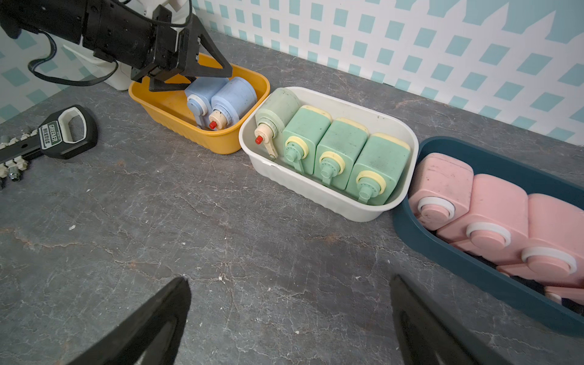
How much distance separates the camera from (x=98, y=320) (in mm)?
240

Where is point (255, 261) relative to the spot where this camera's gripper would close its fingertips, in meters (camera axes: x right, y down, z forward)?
(-0.045, 0.056, 0.180)

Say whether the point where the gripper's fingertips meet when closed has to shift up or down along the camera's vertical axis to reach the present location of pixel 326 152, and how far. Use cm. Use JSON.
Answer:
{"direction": "up", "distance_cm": 8.1}

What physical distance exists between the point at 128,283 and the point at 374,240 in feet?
1.086

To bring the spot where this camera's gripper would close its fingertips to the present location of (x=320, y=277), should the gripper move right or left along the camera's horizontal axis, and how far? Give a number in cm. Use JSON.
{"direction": "right", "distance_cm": 4.2}

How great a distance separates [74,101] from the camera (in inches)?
17.88

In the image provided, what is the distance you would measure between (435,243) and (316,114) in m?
0.214

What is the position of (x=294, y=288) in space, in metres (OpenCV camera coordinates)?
(0.009, 0.132, 0.257)

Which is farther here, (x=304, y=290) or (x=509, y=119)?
(x=509, y=119)

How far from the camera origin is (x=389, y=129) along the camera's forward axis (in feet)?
1.079

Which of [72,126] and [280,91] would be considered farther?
[72,126]

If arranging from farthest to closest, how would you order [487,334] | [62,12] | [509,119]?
[509,119]
[487,334]
[62,12]

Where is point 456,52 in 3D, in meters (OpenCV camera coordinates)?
(0.341, -0.233, 0.411)

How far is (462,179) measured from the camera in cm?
24.7

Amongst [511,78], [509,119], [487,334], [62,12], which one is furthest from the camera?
[509,119]

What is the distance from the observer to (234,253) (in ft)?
0.919

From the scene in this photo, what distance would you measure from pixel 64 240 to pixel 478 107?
793 mm

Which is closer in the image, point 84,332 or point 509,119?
point 84,332

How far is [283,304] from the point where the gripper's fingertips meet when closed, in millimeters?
180

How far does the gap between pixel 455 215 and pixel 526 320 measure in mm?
139

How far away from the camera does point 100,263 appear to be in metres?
0.274

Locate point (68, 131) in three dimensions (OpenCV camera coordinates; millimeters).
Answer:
(-420, -80, 391)

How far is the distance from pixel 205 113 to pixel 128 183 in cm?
16.7

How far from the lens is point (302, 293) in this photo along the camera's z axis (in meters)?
0.254

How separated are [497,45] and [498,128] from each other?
0.143 m

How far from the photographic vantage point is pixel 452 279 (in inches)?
10.31

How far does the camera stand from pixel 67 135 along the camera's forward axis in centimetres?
38.2
